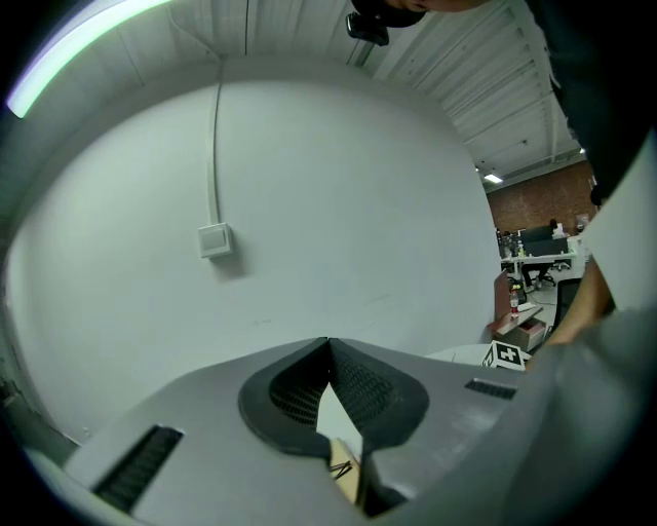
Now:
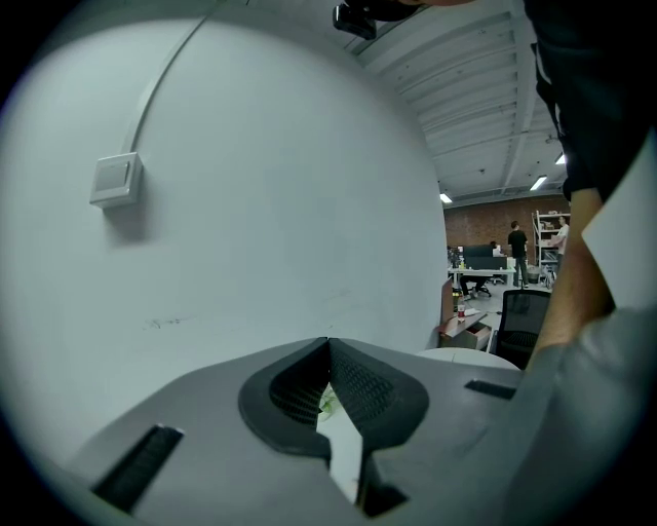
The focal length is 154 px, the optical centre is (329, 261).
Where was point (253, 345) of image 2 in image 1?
[316, 336]
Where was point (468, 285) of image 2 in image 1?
[531, 274]
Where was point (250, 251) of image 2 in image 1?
[312, 275]
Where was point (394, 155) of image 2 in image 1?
[419, 162]
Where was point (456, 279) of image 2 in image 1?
[517, 269]
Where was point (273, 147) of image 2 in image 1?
[314, 198]
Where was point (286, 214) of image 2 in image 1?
[332, 246]
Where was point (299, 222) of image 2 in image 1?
[341, 250]
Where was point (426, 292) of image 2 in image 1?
[472, 289]
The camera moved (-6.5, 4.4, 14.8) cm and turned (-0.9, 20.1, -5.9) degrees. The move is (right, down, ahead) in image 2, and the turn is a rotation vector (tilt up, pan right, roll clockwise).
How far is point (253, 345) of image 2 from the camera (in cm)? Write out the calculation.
Same point in image 1: (316, 336)
Lens distortion: too large to triangulate
Estimated depth ≈ 29.7 cm
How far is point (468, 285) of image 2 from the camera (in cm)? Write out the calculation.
Same point in image 1: (531, 274)
Lens distortion: too large to triangulate
Estimated depth ≈ 301.6 cm
